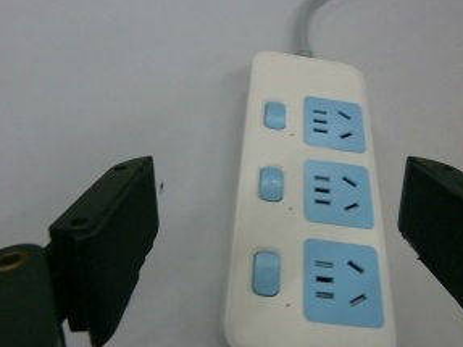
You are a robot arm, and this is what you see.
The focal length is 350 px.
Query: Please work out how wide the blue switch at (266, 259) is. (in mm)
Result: 11 millimetres.
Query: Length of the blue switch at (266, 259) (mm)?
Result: 19 millimetres.
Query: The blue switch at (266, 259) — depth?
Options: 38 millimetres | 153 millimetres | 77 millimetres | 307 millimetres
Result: 153 millimetres
